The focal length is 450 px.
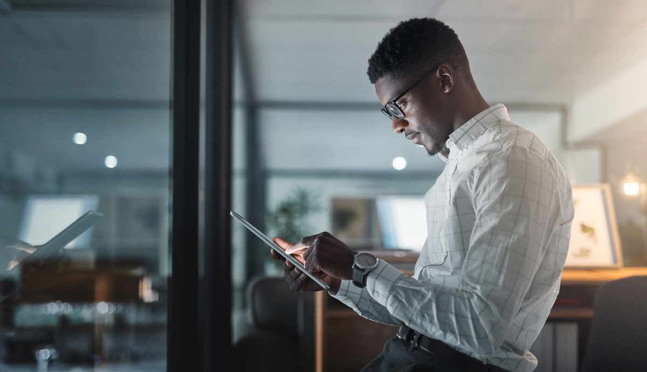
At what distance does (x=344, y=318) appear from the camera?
259 cm

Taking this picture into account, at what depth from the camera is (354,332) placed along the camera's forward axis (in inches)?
102

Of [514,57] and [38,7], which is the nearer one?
[38,7]

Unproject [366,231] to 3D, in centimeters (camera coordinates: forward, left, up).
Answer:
(327, -31, -33)

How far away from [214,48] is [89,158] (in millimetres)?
1756

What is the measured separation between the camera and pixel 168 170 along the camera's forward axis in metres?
1.68

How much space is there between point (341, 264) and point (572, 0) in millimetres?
3062

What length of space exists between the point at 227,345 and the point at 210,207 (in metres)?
0.87

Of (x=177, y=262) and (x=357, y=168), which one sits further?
(x=357, y=168)

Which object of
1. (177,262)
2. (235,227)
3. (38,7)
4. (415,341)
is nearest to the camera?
(38,7)

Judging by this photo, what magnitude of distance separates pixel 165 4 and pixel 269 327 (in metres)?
2.04

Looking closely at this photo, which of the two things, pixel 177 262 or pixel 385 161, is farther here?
pixel 385 161

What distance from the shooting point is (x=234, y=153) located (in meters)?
2.97

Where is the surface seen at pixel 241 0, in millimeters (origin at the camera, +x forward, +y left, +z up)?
(3068, 559, 1262)

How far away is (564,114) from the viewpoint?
329 centimetres

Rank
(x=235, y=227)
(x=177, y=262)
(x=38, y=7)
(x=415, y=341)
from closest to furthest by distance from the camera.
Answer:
(x=38, y=7)
(x=415, y=341)
(x=177, y=262)
(x=235, y=227)

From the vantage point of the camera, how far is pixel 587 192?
2.78 metres

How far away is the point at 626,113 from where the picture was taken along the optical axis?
122 inches

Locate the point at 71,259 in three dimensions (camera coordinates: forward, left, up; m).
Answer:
(0.97, 0.54, -0.16)

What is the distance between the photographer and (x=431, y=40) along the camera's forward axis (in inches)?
46.6

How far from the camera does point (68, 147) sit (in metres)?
0.96

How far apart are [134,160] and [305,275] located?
0.60 metres

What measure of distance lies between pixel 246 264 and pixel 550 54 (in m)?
2.68
